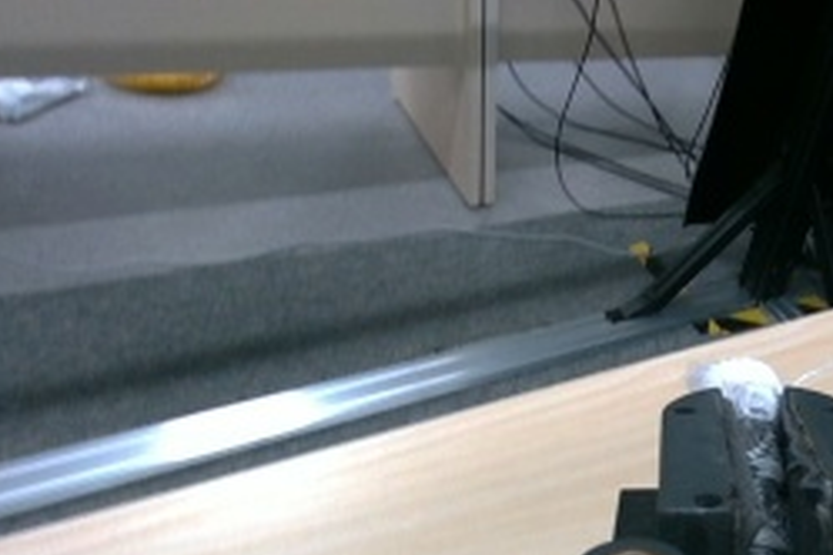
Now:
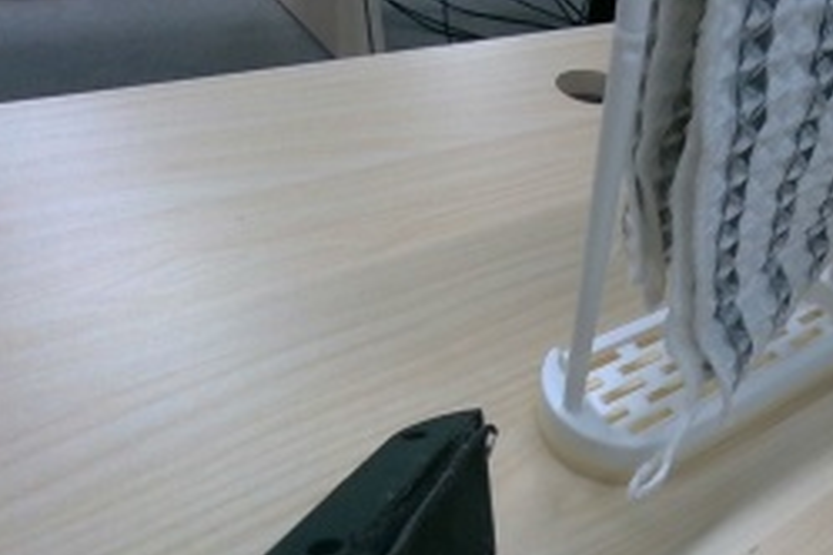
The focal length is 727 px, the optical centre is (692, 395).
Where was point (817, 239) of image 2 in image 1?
out of view
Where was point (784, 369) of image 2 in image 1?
out of view
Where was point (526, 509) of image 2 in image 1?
out of view
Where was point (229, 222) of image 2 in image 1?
out of view
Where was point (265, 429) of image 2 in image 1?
out of view
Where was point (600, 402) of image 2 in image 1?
out of view
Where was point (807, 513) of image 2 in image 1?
out of view
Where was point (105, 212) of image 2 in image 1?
out of view
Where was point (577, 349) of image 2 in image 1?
out of view
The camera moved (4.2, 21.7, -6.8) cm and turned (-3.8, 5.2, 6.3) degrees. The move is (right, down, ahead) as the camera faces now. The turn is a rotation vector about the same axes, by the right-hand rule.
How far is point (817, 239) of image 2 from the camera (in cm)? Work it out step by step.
In image 1: out of view, so can't triangulate
Estimated depth ≈ 28.3 cm
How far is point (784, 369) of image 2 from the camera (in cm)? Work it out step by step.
In image 1: out of view, so can't triangulate
Estimated depth ≈ 30.5 cm
